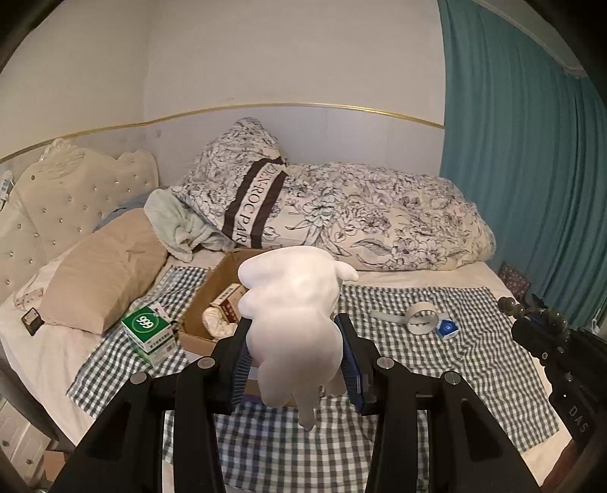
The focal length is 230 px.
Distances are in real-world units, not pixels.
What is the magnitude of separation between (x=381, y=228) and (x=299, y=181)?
32.5 cm

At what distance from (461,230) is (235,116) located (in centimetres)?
137.9

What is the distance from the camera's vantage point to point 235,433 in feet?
0.942

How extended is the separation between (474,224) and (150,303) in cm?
117.8

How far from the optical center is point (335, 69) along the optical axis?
1.006 m

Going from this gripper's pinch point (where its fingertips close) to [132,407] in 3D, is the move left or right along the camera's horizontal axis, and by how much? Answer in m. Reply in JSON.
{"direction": "left", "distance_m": 0.049}

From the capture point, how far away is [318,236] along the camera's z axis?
0.680 meters

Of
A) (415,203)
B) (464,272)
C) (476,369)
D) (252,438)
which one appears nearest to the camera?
(252,438)

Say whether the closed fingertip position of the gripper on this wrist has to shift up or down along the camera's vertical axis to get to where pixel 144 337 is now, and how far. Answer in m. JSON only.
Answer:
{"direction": "down", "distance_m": 0.110}

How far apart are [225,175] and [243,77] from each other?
886 mm

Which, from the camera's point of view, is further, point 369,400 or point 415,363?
point 415,363

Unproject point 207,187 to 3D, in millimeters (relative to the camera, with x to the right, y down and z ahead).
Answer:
(-310, -262, 769)

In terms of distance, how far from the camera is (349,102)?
1.101 m

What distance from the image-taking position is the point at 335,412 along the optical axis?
0.328 m

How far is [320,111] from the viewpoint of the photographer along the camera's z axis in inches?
45.45

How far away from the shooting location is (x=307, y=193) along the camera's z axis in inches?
28.72

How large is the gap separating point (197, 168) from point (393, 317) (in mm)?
1069

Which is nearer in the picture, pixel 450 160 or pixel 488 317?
pixel 488 317

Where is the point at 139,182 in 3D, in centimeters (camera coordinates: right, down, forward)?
(-106.6, -53.8, 129.8)

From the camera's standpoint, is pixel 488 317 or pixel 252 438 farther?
pixel 488 317

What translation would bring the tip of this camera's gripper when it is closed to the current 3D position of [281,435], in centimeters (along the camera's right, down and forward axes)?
(-2.0, 24.0, 16.2)

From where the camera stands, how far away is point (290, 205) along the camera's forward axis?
0.692 metres

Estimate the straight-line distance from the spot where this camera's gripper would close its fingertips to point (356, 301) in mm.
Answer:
495

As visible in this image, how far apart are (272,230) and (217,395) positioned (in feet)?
2.059

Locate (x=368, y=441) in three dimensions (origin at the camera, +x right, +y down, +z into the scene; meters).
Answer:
(0.116, 0.283, 0.270)

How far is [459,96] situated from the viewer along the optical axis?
0.909 meters

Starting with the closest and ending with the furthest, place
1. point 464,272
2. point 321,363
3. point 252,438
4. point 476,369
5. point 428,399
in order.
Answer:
point 428,399
point 321,363
point 252,438
point 476,369
point 464,272
